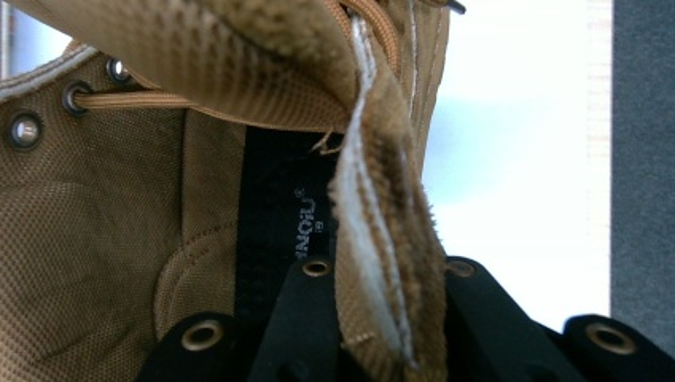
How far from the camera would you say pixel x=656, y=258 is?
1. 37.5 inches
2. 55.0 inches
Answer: 1
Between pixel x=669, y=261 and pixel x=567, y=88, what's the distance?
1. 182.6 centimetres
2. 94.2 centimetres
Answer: 2
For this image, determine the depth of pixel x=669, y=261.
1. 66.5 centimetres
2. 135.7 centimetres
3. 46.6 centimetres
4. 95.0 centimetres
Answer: 4
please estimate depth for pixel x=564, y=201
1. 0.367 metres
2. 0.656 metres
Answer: 1
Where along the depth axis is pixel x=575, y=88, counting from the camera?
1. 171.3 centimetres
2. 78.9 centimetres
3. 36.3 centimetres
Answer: 3
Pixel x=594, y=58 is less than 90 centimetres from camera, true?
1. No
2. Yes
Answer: 2
